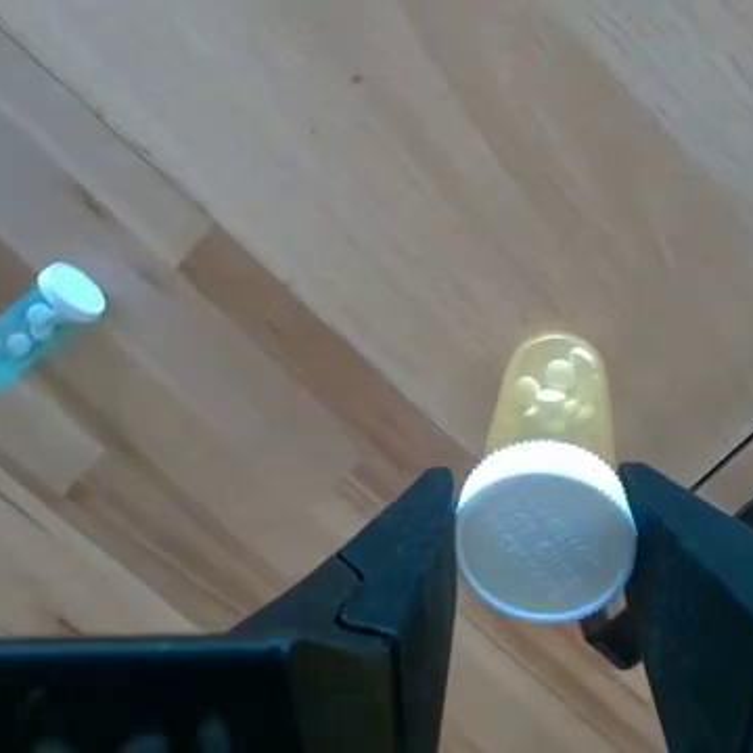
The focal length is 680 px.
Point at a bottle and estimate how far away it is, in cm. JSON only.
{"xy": [61, 304], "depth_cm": 27.4}
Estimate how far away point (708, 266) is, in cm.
14.9
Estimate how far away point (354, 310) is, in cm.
15.1
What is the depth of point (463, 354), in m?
0.154
